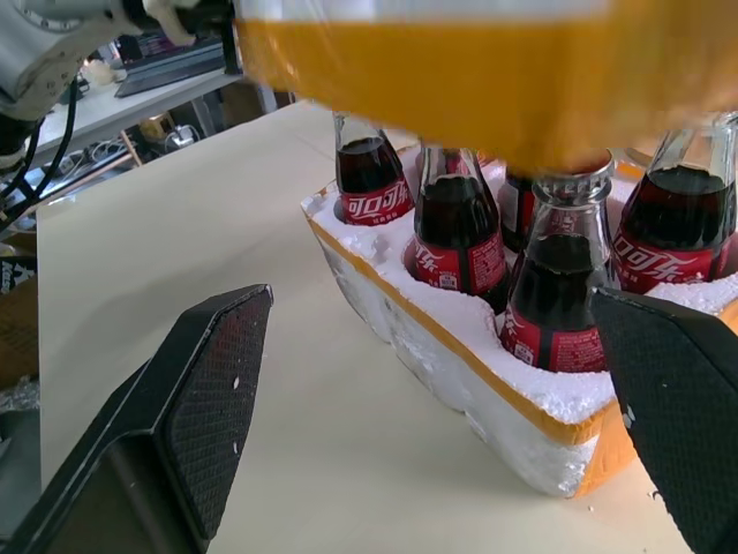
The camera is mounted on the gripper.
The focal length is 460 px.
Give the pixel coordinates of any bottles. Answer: (454, 230)
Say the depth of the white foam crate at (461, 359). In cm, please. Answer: 22.1
